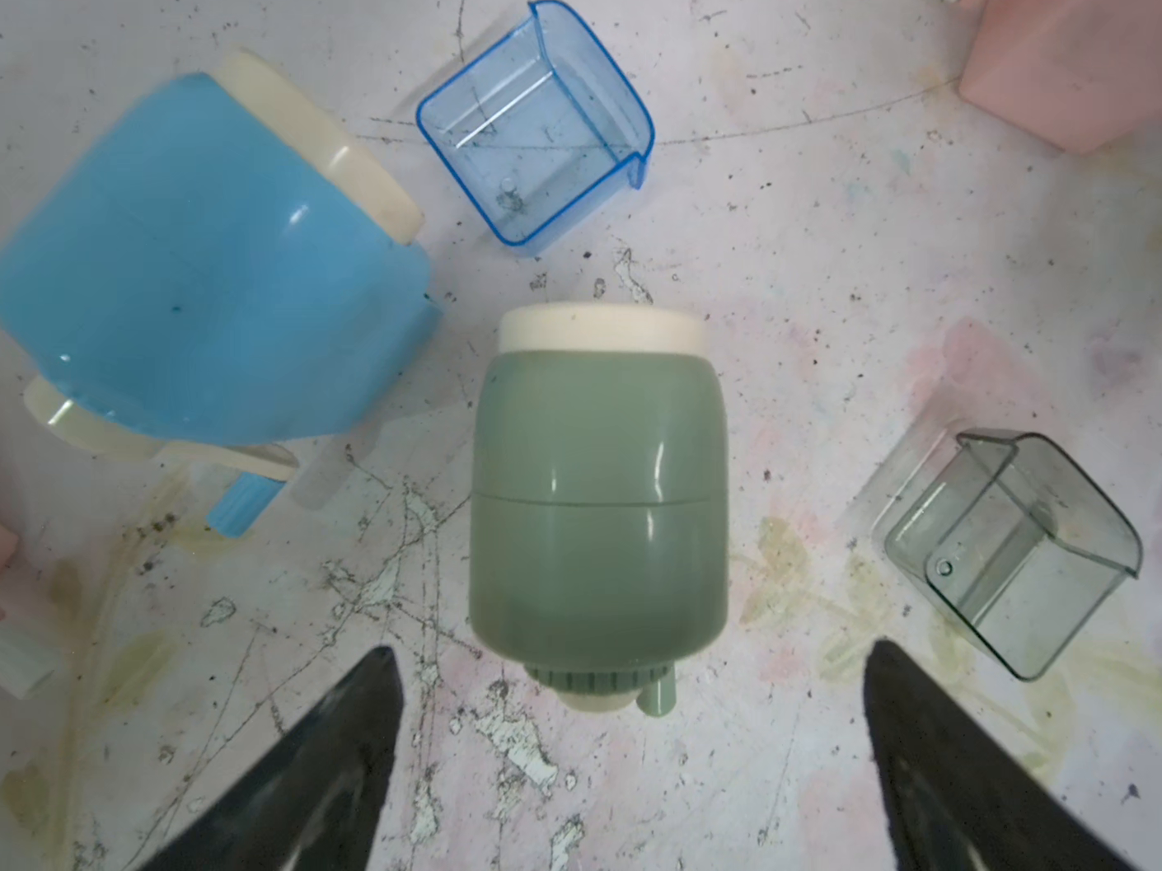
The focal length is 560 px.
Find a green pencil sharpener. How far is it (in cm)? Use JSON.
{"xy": [599, 481], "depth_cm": 10.2}
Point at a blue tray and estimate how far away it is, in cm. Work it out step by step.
Pixel: (534, 129)
Endpoints: (459, 185), (619, 69)
Span in the image = sqrt((619 - 459)^2 + (185 - 69)^2) = 198 px
Actual span ≈ 6.8 cm
Depth = focal length * actual span / span in the image = 560 * 6.8 / 198 = 19.2 cm
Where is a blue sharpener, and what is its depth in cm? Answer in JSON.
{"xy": [195, 292], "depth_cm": 10.1}
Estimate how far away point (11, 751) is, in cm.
16.6
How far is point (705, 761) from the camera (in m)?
0.184
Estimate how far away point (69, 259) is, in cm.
9.7
